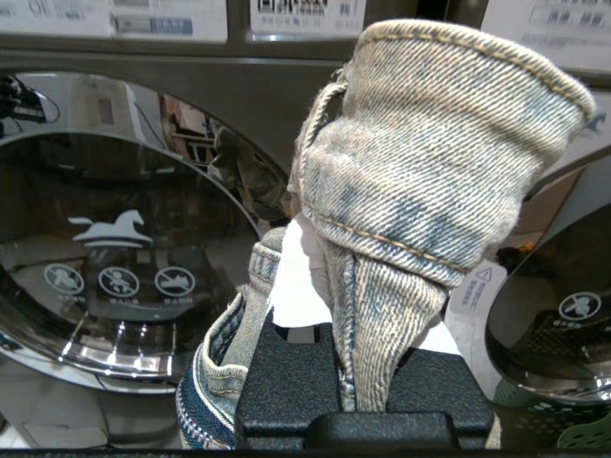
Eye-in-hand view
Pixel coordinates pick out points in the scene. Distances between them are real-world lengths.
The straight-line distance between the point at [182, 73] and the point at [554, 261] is 0.48 m.
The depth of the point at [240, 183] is 0.47 m.
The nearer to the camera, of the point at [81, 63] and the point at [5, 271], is the point at [81, 63].
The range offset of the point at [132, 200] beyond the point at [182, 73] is 0.11 m.
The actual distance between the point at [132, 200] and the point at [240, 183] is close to 0.13 m.
